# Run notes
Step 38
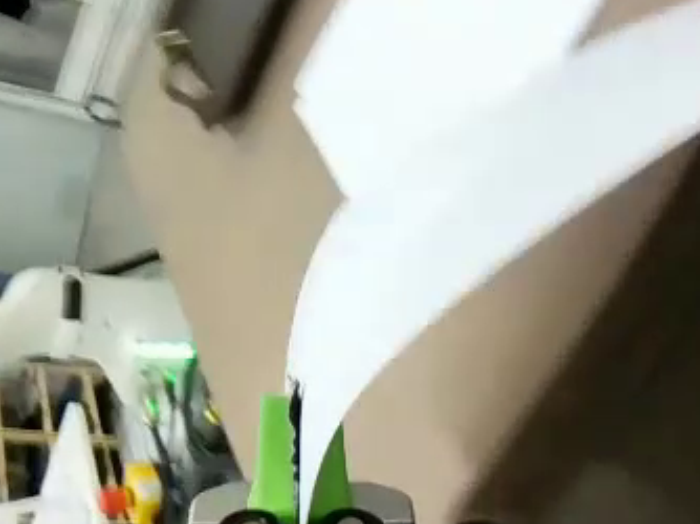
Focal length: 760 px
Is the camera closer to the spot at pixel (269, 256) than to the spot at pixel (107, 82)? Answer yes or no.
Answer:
yes
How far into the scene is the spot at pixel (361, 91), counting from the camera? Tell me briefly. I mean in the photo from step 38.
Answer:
502mm, roughly.
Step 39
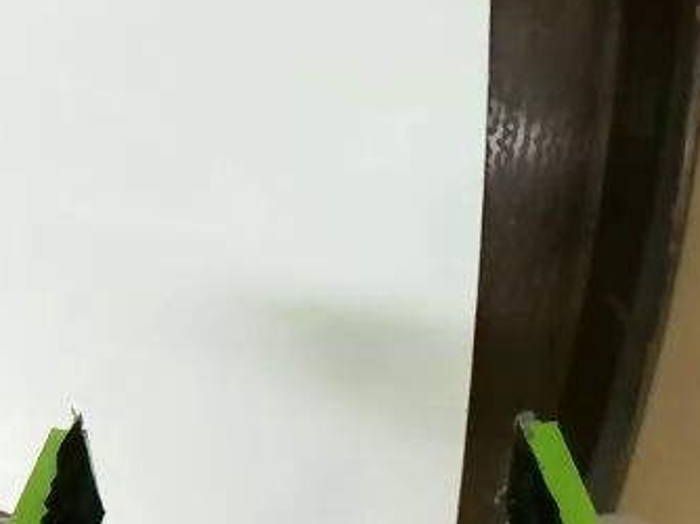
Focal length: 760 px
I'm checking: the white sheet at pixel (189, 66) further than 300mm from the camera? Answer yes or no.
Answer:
no
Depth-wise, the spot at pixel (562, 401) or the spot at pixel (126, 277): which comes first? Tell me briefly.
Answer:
Looks like the spot at pixel (562, 401).
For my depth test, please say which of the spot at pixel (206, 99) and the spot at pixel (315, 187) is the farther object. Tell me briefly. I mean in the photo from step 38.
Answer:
The spot at pixel (206, 99) is more distant.
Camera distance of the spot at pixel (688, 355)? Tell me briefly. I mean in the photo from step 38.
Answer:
The spot at pixel (688, 355) sits about 272mm away.
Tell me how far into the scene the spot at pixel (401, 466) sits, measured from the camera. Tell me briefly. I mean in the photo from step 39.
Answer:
I'd estimate 215mm.
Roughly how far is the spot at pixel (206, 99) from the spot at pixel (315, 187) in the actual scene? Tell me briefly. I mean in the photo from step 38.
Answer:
232mm
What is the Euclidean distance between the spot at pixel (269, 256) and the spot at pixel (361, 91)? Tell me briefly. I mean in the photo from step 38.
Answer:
I get 149mm.
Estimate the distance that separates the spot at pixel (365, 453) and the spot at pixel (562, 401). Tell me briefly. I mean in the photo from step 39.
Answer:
About 60mm.
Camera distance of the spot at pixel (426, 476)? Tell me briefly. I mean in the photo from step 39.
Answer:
Depth: 213mm.
